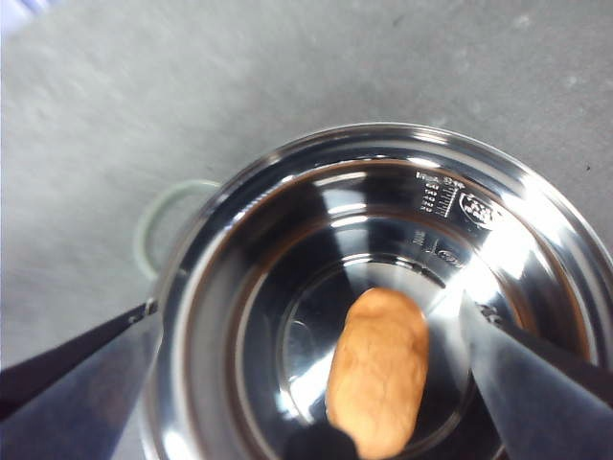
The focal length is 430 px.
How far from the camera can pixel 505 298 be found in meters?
0.283

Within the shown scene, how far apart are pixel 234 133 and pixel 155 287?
0.738ft

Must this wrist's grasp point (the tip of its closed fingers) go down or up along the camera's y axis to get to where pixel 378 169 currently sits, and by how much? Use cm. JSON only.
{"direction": "up", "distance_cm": 6.1}

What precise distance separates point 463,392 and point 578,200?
0.187 metres

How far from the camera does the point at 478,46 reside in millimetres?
421

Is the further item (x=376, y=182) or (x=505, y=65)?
(x=505, y=65)

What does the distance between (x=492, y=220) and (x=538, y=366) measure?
171 mm

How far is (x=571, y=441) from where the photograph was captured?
0.087 metres

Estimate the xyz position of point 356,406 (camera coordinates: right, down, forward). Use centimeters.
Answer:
(2.3, 9.4, 22.9)

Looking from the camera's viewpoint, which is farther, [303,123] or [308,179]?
[303,123]

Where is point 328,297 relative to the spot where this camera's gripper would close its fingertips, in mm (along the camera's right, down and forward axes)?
(11, 29, 208)

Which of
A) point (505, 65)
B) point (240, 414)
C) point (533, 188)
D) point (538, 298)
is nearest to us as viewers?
point (533, 188)

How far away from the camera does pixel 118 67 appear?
47.6 cm

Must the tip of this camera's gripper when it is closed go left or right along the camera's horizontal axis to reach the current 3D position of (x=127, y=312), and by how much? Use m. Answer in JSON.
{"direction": "left", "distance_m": 0.049}

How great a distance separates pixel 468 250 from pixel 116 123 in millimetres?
369

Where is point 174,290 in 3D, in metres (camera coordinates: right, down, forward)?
(-0.077, 0.034, 0.239)

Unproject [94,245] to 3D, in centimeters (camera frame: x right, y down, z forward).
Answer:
(-20.4, 1.6, 40.2)

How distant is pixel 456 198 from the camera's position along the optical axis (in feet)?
0.852

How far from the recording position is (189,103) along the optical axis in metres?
0.446

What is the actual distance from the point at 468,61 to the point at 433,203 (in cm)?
21.7

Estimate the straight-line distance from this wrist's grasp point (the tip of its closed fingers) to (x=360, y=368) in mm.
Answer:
116

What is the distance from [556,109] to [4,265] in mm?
527

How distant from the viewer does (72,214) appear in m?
0.418

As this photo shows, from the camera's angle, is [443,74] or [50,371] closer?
[50,371]

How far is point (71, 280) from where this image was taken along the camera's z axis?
0.393m

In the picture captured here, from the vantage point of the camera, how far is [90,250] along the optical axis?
0.401m

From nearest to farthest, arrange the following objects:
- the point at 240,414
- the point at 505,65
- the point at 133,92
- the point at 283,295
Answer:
the point at 240,414, the point at 283,295, the point at 505,65, the point at 133,92
